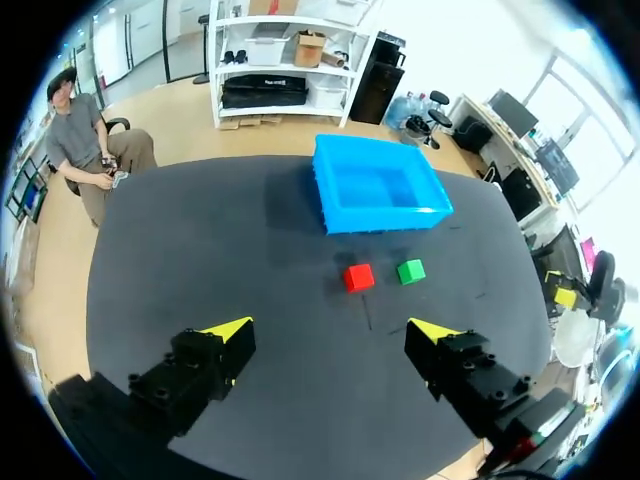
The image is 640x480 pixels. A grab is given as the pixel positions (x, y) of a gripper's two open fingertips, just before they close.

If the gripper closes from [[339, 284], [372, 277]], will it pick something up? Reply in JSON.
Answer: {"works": true}

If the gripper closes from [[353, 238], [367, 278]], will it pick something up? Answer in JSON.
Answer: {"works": false, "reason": "finger_hits_object"}

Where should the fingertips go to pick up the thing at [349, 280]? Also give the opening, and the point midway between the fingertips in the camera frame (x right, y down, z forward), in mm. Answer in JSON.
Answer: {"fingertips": [[343, 264], [366, 298]], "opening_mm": 58, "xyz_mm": [36, 52, 294]}

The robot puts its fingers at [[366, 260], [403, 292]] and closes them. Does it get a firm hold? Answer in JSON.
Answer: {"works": false, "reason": "slips"}

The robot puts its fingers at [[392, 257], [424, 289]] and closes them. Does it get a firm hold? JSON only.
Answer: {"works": true}

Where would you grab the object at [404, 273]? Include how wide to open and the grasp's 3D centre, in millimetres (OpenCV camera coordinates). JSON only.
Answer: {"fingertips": [[400, 253], [415, 295]], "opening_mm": 73, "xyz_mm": [126, 48, 319]}

